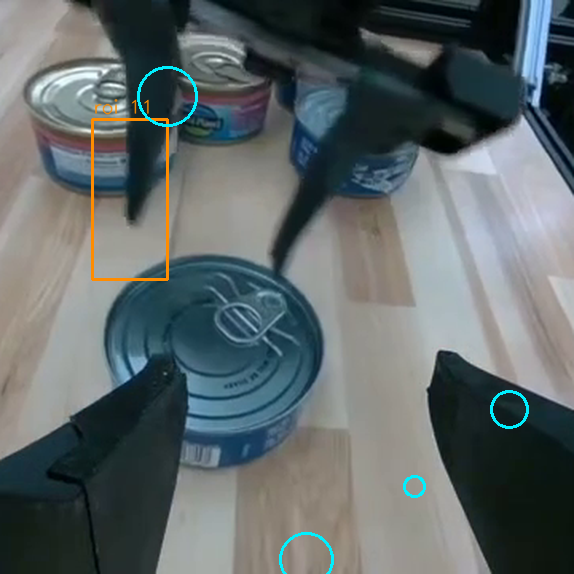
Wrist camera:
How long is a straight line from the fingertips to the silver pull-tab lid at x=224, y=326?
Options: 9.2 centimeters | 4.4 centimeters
9.2 centimeters
